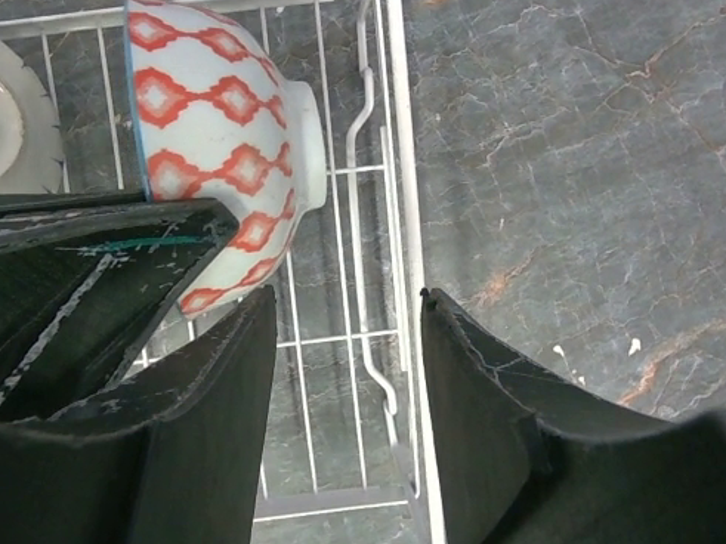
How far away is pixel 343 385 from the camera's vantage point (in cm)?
35.0

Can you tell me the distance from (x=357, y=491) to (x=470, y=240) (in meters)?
0.17

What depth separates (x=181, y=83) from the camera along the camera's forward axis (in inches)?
6.27

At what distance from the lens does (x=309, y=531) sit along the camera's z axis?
0.36 meters

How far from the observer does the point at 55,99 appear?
31.3cm

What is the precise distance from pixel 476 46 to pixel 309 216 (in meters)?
0.14

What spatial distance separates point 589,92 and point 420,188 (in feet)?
0.37

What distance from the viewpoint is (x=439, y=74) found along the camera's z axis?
12.75 inches

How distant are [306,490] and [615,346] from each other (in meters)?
0.21

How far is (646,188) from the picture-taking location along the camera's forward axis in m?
0.34

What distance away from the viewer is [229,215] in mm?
166

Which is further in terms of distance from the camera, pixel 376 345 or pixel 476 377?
pixel 376 345

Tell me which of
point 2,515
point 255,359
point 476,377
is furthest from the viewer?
point 255,359

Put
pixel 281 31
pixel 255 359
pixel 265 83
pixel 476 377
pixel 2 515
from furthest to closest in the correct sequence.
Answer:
1. pixel 281 31
2. pixel 265 83
3. pixel 255 359
4. pixel 476 377
5. pixel 2 515

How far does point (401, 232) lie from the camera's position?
1.089 feet

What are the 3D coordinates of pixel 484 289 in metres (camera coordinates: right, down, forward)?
(0.072, 0.010, 0.345)

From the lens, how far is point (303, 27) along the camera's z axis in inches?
12.43

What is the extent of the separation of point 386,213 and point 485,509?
0.27 meters

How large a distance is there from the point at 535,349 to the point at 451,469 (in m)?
0.27

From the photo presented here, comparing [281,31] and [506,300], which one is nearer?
[281,31]

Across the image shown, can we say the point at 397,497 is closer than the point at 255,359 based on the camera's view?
No

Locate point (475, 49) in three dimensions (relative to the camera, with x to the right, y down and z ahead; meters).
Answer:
(0.064, -0.127, 0.323)

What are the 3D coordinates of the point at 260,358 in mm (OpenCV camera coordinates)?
(-21, 18, 119)
